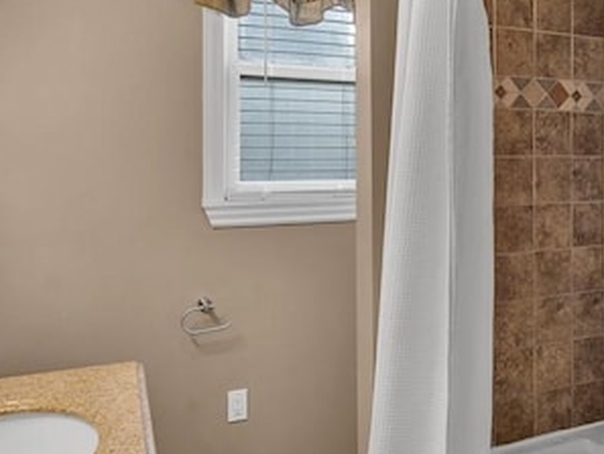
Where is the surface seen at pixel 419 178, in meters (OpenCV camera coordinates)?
(0.28, -0.11, 1.39)

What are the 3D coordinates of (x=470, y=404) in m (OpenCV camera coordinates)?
(0.40, 0.41, 1.44)

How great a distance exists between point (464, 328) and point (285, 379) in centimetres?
123

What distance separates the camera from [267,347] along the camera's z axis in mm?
2473

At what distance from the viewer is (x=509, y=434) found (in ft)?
6.59

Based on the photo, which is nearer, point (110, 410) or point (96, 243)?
point (110, 410)

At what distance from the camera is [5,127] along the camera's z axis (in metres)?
2.18

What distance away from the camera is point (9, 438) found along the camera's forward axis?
62.7 inches

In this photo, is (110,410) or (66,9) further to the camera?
(66,9)

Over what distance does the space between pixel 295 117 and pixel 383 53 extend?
0.76 metres

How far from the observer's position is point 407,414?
1.45 metres

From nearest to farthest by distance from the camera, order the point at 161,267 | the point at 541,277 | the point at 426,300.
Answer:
1. the point at 426,300
2. the point at 541,277
3. the point at 161,267

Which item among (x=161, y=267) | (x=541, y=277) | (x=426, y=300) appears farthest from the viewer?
(x=161, y=267)

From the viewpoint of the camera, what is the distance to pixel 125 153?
7.48 feet

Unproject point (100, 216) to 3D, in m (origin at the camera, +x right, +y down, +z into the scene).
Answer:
(-0.68, -0.05, 2.29)

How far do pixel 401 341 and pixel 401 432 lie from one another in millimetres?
212

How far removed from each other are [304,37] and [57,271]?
3.95ft

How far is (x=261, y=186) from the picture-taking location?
241 cm

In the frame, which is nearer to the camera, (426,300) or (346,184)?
(426,300)

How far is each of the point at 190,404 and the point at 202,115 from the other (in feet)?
3.46

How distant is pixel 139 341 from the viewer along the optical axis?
2.35m

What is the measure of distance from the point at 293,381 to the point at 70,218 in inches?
40.1

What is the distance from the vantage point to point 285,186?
2.41 meters
